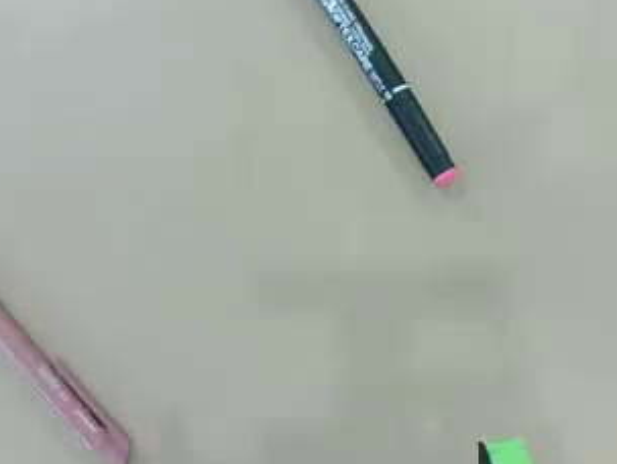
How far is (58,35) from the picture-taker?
27.8cm

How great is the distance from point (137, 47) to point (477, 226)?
0.143 metres

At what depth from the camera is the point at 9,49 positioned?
11.00 inches

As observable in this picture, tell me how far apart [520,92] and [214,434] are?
16.2 cm

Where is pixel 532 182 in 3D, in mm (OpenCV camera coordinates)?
(78, -18, 251)

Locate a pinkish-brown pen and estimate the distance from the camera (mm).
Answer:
(13,336), 255 mm

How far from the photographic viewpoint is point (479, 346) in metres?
0.244

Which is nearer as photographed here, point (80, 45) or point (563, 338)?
point (563, 338)

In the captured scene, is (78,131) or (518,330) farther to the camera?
(78,131)

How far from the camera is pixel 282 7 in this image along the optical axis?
269mm

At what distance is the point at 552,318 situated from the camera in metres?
0.243

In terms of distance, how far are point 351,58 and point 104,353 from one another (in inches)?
5.47

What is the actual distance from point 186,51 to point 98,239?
7.7 cm

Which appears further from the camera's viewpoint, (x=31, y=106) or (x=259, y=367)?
(x=31, y=106)

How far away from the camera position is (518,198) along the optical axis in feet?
0.821

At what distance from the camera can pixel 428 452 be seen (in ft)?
0.788

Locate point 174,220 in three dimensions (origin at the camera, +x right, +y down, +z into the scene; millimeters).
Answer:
(-48, -4, 261)

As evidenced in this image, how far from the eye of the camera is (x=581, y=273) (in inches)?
9.61
